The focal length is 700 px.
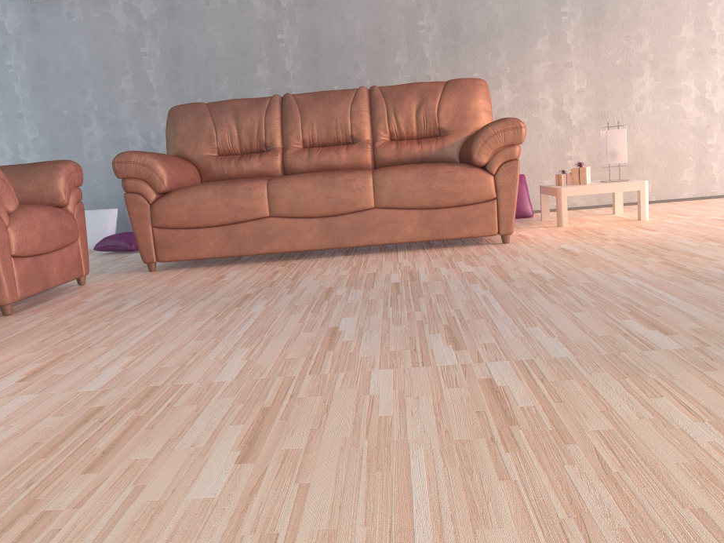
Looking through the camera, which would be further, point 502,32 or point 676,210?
point 502,32

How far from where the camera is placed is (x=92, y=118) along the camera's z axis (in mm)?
5396

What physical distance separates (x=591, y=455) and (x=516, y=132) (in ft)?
8.93

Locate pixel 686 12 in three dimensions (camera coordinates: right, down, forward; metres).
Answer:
(2.38, -1.90, 5.10)

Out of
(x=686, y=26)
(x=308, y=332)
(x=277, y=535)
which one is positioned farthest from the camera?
(x=686, y=26)

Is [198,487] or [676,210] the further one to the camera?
[676,210]

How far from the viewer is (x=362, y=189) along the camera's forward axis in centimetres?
365

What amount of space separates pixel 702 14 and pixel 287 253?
356 cm

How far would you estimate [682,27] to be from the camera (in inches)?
201

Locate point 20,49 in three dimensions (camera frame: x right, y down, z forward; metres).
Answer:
(-2.60, -1.69, 5.34)

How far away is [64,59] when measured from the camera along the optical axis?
5.34 m

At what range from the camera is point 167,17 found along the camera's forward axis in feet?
17.3

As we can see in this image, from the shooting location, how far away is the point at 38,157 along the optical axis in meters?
5.46

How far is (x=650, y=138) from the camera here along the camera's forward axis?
206 inches

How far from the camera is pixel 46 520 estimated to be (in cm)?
102

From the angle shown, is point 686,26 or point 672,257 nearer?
point 672,257

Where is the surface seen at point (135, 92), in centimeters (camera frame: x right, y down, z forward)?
(-174, -137, 535)

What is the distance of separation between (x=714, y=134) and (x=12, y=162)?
540 cm

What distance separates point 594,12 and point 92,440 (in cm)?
493

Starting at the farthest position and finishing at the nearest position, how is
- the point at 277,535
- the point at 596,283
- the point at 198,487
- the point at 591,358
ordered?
the point at 596,283, the point at 591,358, the point at 198,487, the point at 277,535

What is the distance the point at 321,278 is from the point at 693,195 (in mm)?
3553

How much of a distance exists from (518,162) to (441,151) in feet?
2.28

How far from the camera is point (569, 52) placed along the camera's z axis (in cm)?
517
